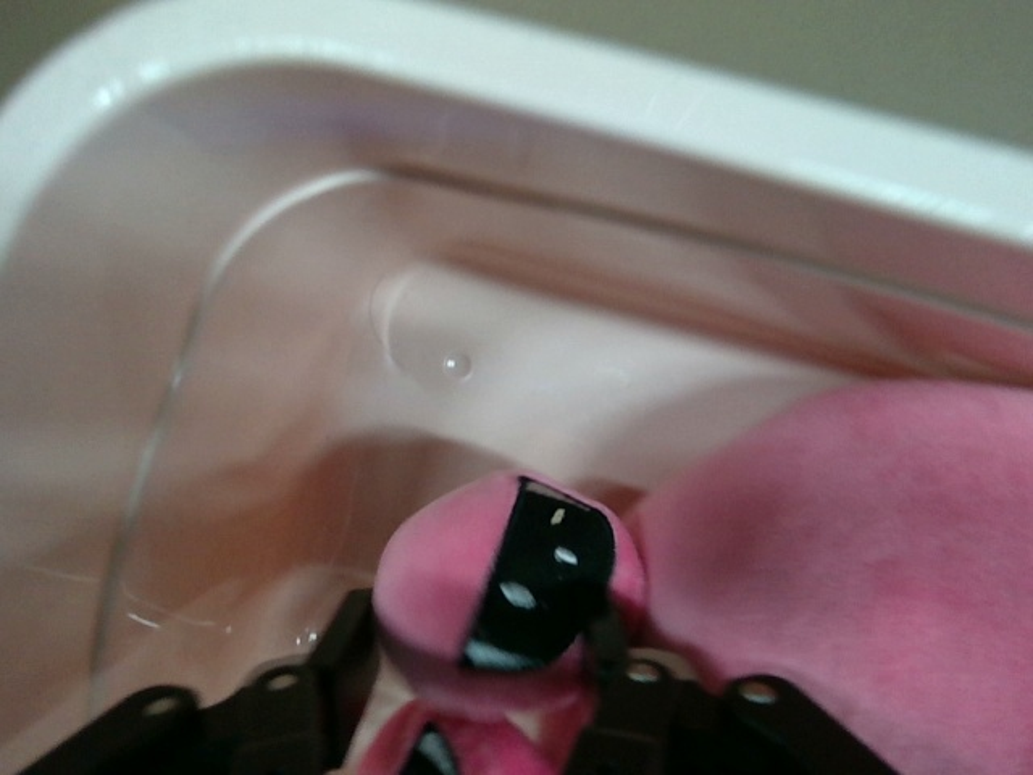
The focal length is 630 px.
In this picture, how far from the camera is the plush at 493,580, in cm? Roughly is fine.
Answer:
14
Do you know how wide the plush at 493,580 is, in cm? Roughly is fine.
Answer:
6
